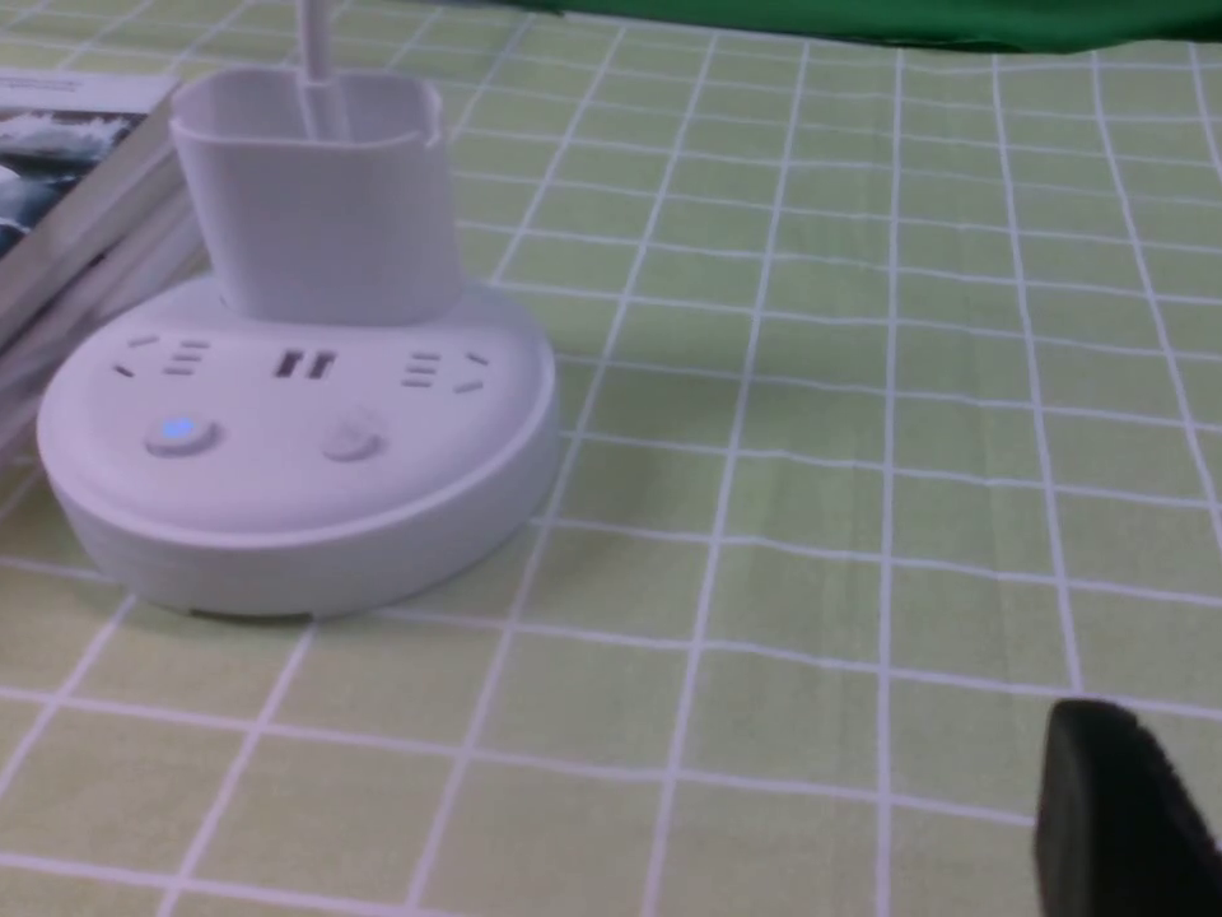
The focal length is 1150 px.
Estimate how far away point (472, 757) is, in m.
0.263
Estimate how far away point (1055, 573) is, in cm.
31.8
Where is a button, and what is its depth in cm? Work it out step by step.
Location: (185, 434)
Endpoints: (147, 436), (219, 436)
Apparent span = 219 − 147 = 72 px
Actual span ≈ 1.7 cm
Depth = focal length × actual span / apparent span = 1150 × 1.7 / 72 = 27.2 cm
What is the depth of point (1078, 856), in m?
0.086
